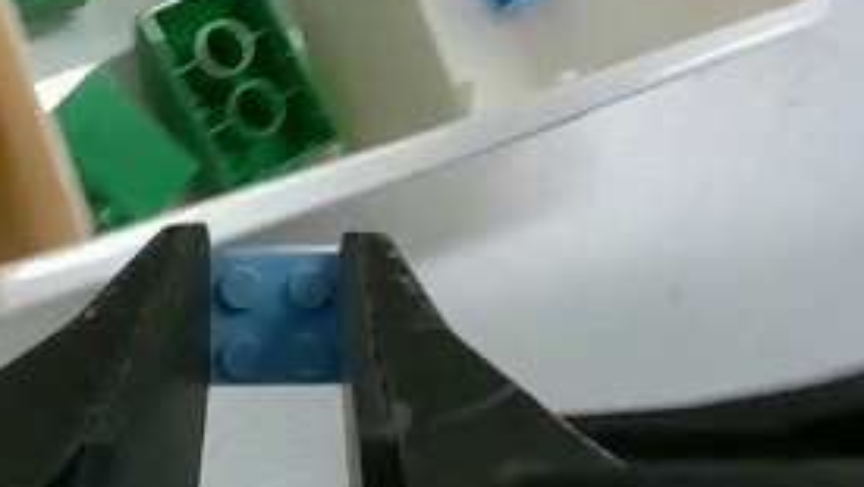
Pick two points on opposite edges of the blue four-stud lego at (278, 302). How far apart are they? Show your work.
Actual size ≈ 1.6 cm
Endpoints: (278, 249), (278, 381)
Size in the image = 381 − 249 = 132 px
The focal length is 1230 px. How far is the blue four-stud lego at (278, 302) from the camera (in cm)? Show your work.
Distance from the camera = focal length × actual size ÷ size in the image = 1230 × 1.6 ÷ 132 = 14.9 cm
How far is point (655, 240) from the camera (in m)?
0.36
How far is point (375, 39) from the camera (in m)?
0.28
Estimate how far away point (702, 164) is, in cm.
36.9
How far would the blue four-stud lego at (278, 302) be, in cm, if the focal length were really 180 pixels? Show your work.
Distance from the camera = focal length × actual size ÷ size in the image = 180 × 1.6 ÷ 132 = 2.2 cm
